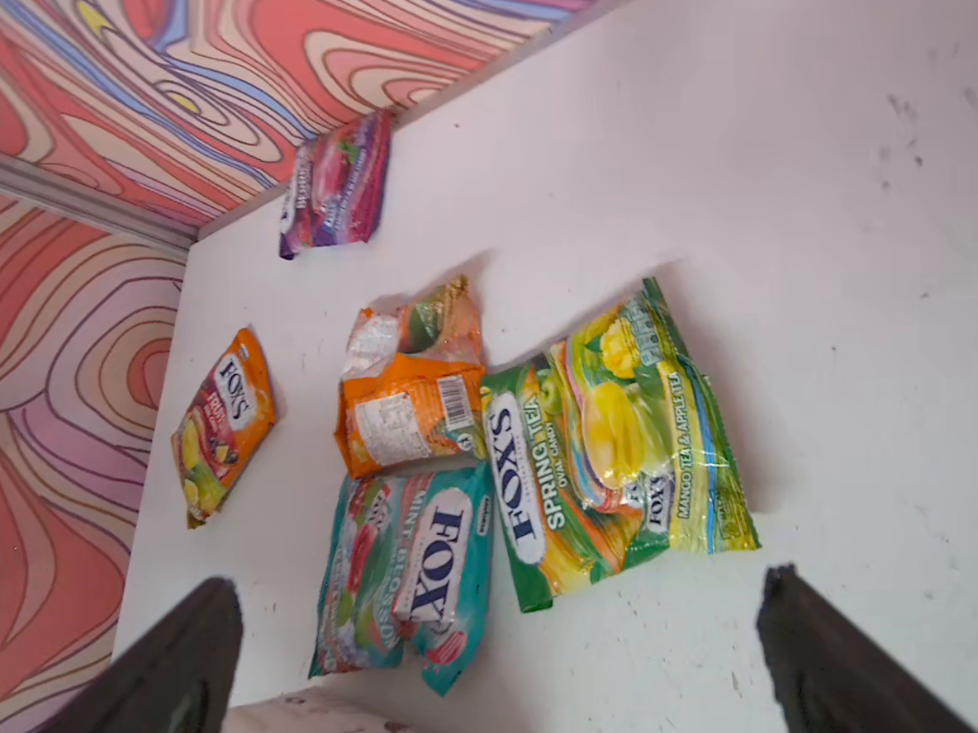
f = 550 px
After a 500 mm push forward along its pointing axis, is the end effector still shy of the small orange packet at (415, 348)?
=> no
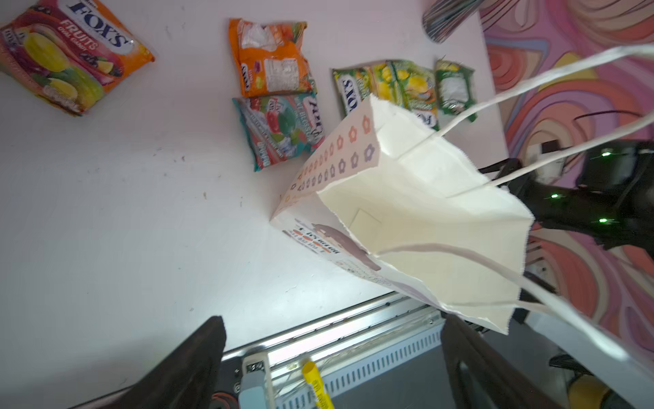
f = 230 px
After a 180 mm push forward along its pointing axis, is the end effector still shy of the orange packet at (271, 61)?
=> yes
